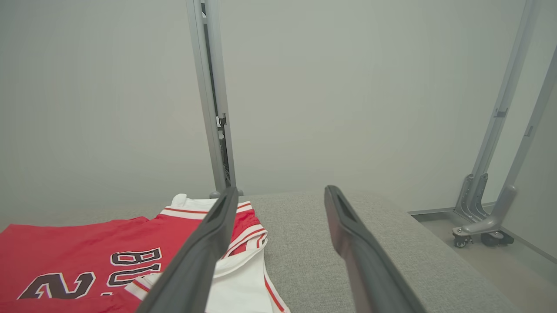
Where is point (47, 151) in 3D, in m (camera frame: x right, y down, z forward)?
(-0.694, -0.012, 0.619)

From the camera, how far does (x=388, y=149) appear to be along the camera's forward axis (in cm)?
77.8

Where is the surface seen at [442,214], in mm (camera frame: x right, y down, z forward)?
(723, 260, 930)

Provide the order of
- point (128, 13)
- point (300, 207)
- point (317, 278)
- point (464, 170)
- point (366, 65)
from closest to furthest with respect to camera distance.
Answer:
point (317, 278), point (300, 207), point (128, 13), point (366, 65), point (464, 170)

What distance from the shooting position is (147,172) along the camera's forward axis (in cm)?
68.8

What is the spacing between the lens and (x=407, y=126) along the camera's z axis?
75.6 cm

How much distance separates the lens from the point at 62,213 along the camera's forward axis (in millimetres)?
403

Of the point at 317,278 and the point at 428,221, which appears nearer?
the point at 317,278

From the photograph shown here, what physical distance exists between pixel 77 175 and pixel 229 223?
838 mm

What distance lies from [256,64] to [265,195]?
398 mm

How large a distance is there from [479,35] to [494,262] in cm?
78.3

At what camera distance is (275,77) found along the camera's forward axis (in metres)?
0.648

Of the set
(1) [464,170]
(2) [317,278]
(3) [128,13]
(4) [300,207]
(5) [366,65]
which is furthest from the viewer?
(1) [464,170]

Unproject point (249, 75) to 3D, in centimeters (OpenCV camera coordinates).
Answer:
(-8.4, -23.7, 63.8)

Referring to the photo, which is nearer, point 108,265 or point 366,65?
point 108,265

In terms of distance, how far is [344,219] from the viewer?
3.25 inches

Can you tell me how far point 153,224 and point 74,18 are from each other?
601 mm

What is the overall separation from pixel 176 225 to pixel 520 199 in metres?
1.035

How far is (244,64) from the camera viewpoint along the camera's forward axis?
0.626 meters

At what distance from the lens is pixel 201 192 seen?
739mm

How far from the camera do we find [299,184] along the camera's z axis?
786mm

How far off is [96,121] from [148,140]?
0.485 feet

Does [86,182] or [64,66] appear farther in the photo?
[86,182]
